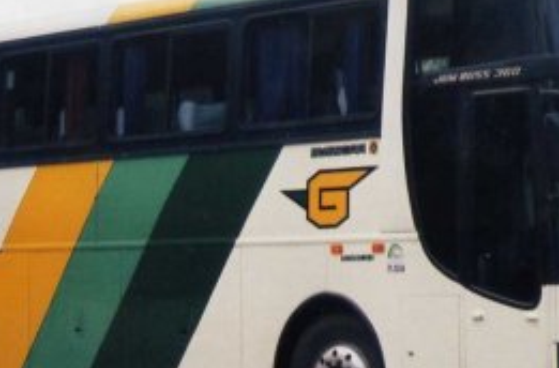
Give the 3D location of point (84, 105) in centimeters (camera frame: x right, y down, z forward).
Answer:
(-162, -65, 1899)

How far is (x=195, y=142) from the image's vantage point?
1765 centimetres

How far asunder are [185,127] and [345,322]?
2354 mm

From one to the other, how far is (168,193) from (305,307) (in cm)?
182

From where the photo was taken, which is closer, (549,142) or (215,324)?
(549,142)

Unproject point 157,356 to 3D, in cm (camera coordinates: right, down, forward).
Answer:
(-97, 137, 1815)

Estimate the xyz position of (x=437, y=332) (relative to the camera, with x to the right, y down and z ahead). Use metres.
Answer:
(1.06, 1.00, 15.38)

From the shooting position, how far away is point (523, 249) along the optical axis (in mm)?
14806

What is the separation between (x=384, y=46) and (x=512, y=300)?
85.8 inches

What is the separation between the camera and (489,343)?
15040mm

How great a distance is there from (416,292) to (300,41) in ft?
7.50

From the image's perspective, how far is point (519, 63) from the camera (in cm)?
1488

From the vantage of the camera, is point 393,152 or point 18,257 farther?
point 18,257

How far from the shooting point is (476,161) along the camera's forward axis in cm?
1518

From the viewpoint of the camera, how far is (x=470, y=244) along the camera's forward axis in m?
15.2

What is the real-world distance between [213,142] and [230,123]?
27 centimetres

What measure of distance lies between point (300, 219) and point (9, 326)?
4262 mm

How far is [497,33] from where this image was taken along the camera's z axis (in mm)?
15199

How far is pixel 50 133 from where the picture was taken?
63.6ft

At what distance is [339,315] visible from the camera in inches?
647

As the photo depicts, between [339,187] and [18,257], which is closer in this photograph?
[339,187]
